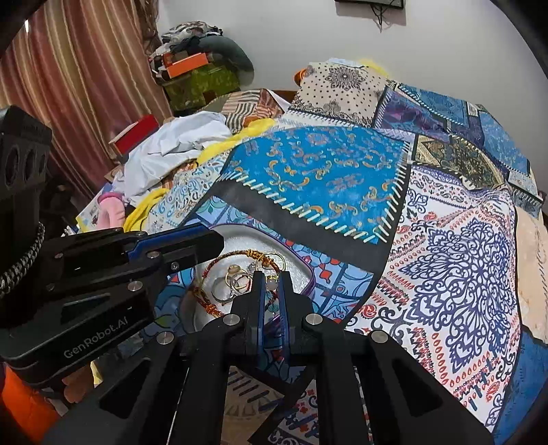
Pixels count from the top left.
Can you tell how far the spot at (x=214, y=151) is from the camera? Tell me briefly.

Looking through the camera, the spot at (x=214, y=151) is about 40.8 centimetres away.

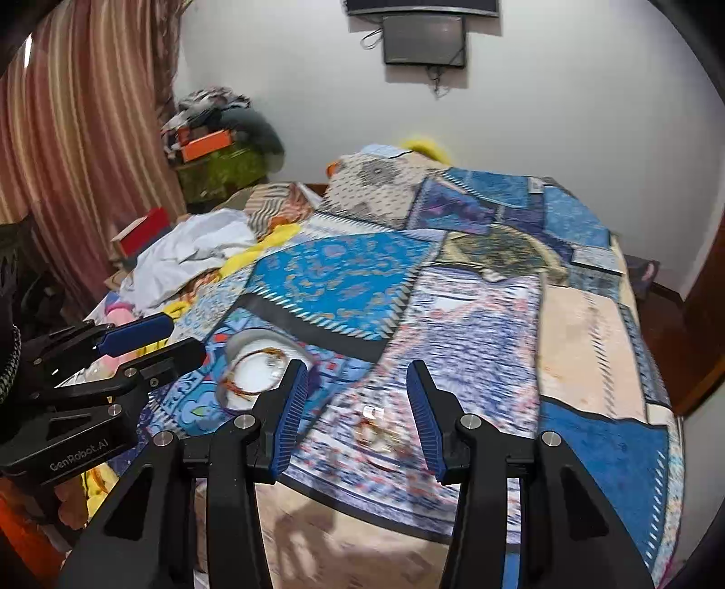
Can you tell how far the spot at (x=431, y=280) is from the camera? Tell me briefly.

Looking through the camera, the spot at (x=431, y=280) is about 35.0 centimetres away.

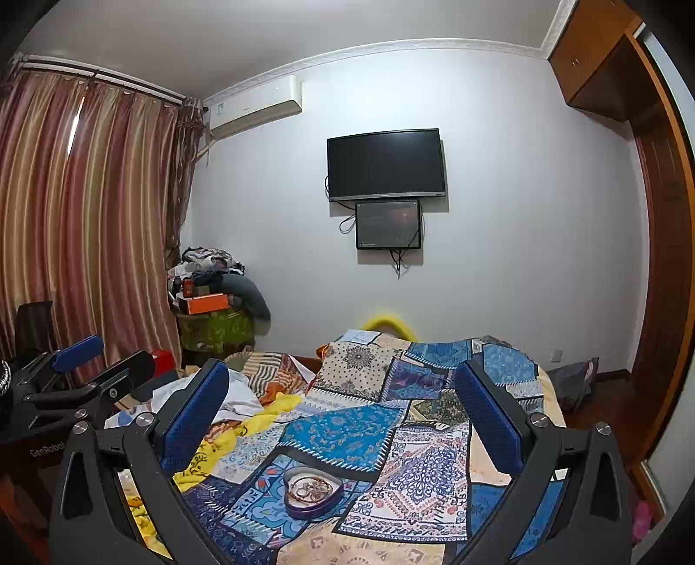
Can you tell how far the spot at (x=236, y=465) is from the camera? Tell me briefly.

Looking through the camera, the spot at (x=236, y=465) is about 44.3 centimetres away.

